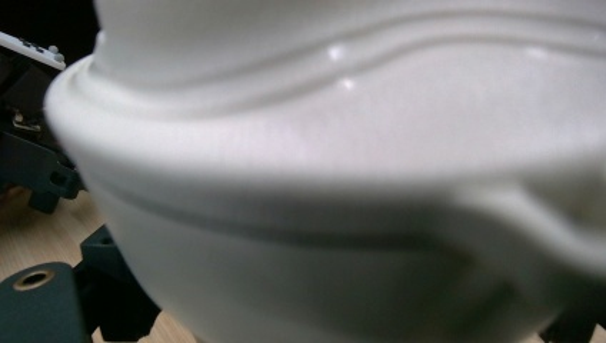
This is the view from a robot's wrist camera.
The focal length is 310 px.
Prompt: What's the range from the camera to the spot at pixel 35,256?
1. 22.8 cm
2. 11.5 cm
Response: 1.

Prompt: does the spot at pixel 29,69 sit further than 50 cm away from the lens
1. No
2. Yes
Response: 1.

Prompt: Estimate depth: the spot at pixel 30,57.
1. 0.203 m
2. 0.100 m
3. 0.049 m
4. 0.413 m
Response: 1.

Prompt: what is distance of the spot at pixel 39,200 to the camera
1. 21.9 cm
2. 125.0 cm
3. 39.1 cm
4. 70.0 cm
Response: 1.

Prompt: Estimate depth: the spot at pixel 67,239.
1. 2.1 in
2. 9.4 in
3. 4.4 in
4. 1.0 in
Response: 2.

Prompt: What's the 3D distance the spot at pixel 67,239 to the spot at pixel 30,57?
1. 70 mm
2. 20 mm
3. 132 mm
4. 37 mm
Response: 3.

